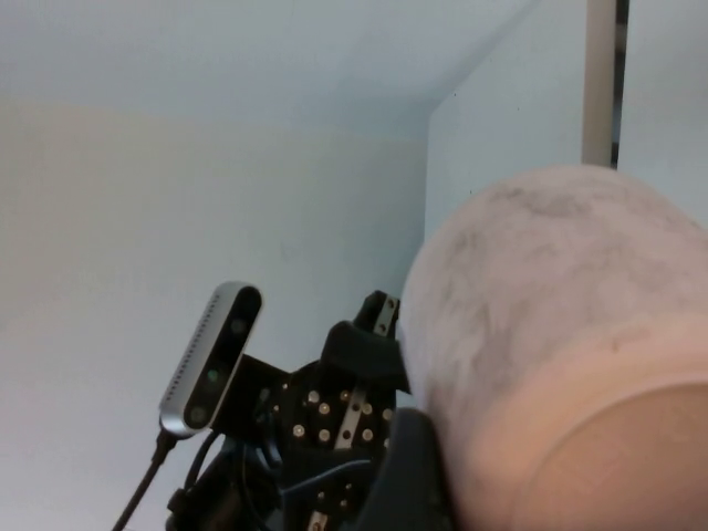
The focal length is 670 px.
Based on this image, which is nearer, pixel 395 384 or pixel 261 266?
pixel 395 384

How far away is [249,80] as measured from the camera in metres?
1.150

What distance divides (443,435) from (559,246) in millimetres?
37

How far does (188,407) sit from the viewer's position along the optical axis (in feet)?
1.104

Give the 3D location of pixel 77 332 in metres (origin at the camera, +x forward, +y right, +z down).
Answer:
(1.322, -0.536, 0.103)

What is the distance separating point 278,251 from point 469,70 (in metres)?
0.568

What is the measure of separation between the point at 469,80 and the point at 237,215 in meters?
0.562

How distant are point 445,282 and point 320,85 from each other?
1.085 m

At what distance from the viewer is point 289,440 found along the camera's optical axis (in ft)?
1.020

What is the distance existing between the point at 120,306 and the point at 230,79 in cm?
50.8

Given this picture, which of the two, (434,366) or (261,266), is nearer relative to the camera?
(434,366)

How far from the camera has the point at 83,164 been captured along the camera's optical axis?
4.305 ft

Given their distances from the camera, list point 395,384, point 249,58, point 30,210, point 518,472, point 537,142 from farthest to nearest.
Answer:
point 30,210 > point 249,58 > point 537,142 > point 395,384 > point 518,472

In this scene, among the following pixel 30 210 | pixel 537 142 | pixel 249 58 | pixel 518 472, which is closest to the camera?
pixel 518 472

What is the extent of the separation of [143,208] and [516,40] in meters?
0.792

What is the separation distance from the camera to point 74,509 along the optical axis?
1.335 meters

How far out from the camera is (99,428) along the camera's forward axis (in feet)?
4.386

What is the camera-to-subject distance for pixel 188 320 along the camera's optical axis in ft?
4.475

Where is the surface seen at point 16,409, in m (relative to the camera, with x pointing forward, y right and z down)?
(1.304, -0.647, 0.250)

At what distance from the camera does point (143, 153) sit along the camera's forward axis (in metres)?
1.340

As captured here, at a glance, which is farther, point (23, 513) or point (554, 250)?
point (23, 513)

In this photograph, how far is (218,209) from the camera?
4.563ft

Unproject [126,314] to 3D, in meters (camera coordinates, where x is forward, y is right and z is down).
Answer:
(1.343, -0.449, 0.069)
